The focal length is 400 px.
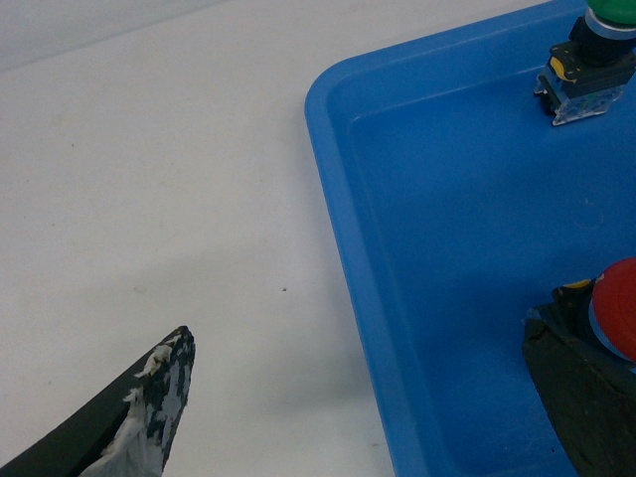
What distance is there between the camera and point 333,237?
23.8 cm

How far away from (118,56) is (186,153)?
132 mm

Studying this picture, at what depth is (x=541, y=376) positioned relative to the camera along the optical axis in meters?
0.097

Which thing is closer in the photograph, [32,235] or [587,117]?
[587,117]

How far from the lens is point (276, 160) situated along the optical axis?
0.266m

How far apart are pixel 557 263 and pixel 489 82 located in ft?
0.413

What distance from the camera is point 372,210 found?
0.237m

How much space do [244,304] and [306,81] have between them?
0.166 m

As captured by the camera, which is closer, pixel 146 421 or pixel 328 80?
pixel 146 421

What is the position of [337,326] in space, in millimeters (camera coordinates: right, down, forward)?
(5, 42, 218)

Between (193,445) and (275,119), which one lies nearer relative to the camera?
(193,445)

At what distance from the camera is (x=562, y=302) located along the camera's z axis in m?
0.167

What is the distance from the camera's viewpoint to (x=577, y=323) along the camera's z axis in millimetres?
161

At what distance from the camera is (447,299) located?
211 millimetres

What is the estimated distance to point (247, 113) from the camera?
0.936ft

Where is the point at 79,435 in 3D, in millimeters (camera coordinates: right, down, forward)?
(-40, 30, 65)

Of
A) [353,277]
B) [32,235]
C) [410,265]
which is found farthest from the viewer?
[32,235]

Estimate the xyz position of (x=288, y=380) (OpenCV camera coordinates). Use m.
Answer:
(-0.020, 0.069, 0.211)

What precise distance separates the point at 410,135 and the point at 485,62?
6.5cm

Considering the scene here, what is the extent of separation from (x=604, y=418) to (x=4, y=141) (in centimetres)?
40.6

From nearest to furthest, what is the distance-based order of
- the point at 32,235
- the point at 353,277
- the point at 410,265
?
the point at 353,277 → the point at 410,265 → the point at 32,235

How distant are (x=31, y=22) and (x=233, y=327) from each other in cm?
33.6

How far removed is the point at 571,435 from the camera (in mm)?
85
